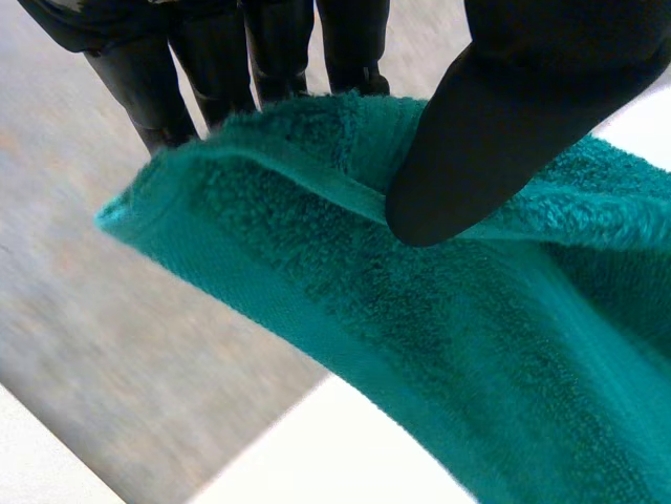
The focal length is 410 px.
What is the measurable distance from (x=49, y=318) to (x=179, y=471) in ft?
1.013

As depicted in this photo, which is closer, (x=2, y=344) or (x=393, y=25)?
(x=2, y=344)

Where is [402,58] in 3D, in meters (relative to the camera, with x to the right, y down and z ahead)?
(0.115, -0.347, 0.721)

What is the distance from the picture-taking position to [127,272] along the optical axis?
0.620 meters

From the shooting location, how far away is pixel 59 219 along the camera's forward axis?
59.3 centimetres

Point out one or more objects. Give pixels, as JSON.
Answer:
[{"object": "towel", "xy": [420, 347]}]

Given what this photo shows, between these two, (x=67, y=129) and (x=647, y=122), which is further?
(x=647, y=122)

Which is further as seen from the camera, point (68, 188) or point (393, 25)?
point (393, 25)

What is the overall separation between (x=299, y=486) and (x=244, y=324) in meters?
0.264

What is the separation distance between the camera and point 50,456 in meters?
0.562

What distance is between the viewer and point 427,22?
0.730 m

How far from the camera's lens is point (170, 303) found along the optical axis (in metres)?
0.637

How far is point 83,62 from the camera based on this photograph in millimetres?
591

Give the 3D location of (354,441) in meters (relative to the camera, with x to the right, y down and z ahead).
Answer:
(0.022, 0.223, 0.493)

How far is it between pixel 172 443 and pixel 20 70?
0.589 meters

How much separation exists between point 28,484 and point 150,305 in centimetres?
26.1

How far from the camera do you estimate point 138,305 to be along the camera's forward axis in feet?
2.054

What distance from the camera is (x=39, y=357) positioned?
0.594 m
